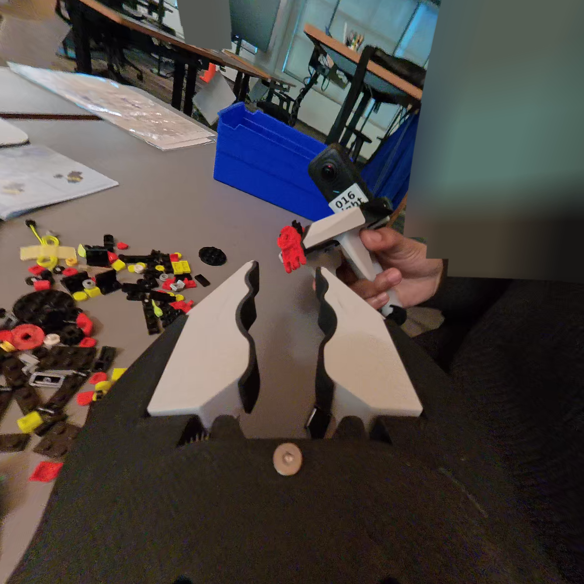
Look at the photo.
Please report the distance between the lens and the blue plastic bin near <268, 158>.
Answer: 41.2 cm
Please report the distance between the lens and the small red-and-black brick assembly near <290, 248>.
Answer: 16.1 cm
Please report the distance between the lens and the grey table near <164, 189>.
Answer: 35.8 cm
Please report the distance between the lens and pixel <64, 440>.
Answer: 13.6 cm
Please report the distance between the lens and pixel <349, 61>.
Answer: 134.5 cm
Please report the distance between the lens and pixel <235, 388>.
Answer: 6.8 cm
